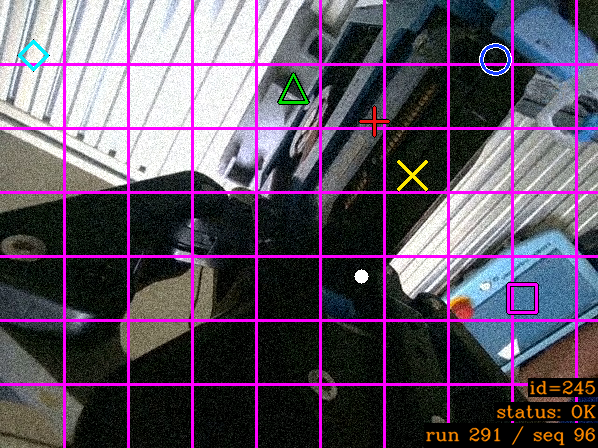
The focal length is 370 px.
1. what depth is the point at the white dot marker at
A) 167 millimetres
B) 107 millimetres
B
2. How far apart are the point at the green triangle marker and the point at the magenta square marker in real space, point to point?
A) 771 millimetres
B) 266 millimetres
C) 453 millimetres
C
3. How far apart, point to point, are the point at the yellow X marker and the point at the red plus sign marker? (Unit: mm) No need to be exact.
20 millimetres
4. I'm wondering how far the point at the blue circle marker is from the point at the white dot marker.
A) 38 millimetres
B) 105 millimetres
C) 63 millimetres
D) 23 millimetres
C
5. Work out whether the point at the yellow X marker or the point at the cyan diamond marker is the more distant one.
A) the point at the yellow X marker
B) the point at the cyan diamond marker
B
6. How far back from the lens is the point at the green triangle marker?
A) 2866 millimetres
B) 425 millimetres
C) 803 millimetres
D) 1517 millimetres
B
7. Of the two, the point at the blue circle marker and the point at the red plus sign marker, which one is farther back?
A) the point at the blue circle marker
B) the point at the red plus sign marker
B
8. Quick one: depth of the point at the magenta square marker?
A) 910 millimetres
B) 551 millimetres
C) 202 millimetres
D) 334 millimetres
B
